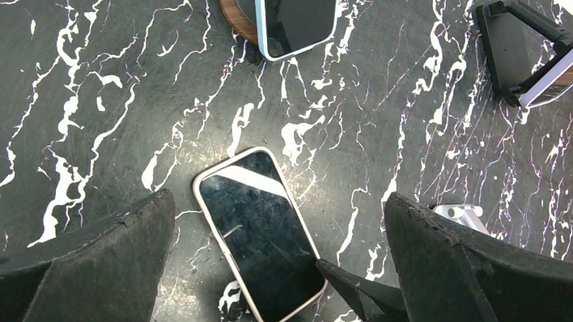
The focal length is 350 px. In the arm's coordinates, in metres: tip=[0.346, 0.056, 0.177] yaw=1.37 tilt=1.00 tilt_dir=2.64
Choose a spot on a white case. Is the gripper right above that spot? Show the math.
White case: pixel (246, 153)
Going straight down, the gripper lands at: (203, 187)
Gap right in the image ≈ 0.036 m
Gap up in the image ≈ 0.030 m
Image right, in the arm's axes = (cos(yaw), sin(yaw)) = (cos(1.37), sin(1.37)) = (0.199, 0.980)
Image up, in the arm's axes = (-sin(yaw), cos(yaw)) = (-0.980, 0.199)
Move = gap right × image right + gap up × image up = 0.036 × (0.199, 0.980) + 0.030 × (-0.980, 0.199) = (-0.022, 0.041) m
Goal = tip + move = (0.346, 0.056) + (-0.022, 0.041) = (0.324, 0.097) m
Distance to move = √((-0.022)² + 0.041²) = 0.047 m
Lined up (within 0.02 m)? 0.047 ≥ 0.02, so no
